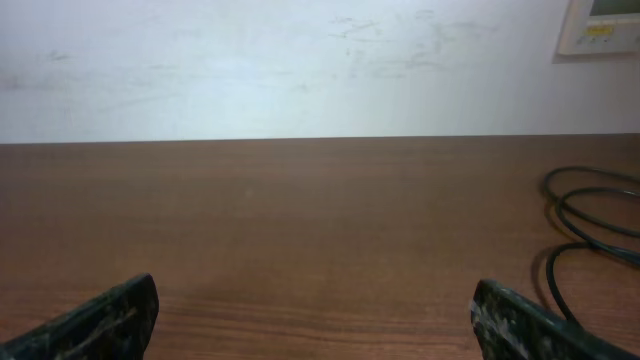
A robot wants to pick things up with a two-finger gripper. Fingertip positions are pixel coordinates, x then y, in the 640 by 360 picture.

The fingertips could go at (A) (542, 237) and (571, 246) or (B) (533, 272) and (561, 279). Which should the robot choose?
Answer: B

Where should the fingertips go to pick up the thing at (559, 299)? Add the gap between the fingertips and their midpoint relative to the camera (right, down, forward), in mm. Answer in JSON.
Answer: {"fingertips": [[530, 268], [565, 278]], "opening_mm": 28, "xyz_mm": [220, 91, 307]}

